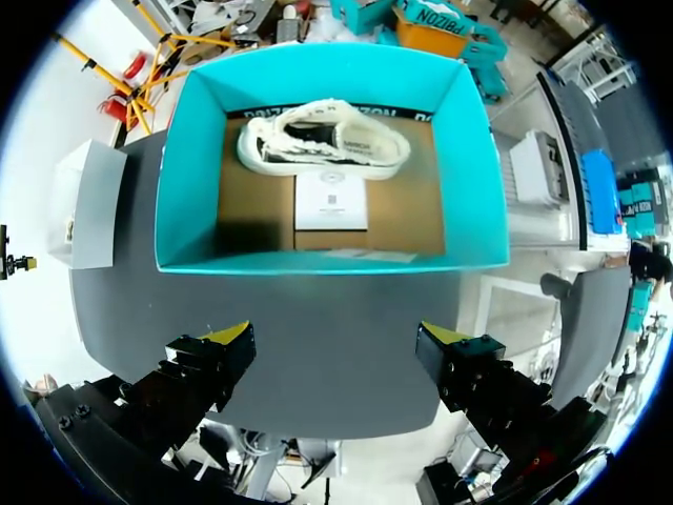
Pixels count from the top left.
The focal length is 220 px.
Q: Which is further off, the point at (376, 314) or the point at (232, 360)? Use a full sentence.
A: Checking the point at (376, 314) against the point at (232, 360), the farther from the camera turns out to be the point at (376, 314).
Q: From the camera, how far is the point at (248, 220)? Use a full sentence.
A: In camera coordinates, the point at (248, 220) has a depth of 0.345 m.
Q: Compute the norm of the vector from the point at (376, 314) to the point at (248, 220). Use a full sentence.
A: The distance separating the point at (376, 314) and the point at (248, 220) is roughly 0.261 m.
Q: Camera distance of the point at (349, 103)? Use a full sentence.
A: The estimated depth of the point at (349, 103) from the camera is 0.314 m.
